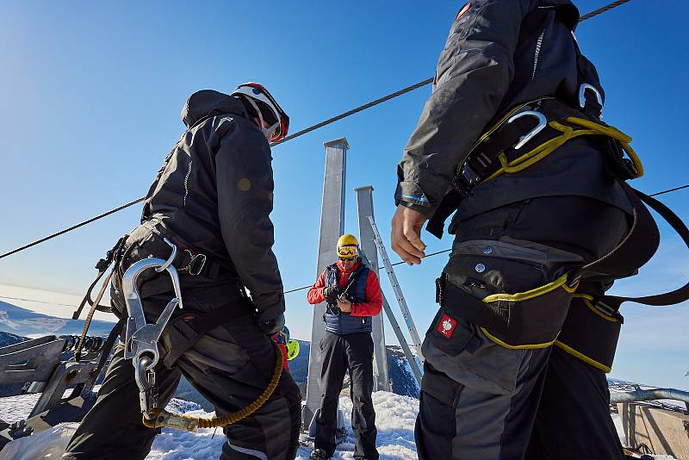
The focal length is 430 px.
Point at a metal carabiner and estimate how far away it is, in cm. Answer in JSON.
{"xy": [137, 317], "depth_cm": 103.8}
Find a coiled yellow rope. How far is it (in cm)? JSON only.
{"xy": [217, 421], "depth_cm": 101.0}
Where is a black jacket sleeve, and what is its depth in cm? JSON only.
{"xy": [250, 213], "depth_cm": 110.1}
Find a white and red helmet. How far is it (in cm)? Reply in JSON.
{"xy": [265, 109], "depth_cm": 146.2}
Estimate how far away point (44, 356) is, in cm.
171.0
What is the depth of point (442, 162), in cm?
79.4
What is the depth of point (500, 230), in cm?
75.7
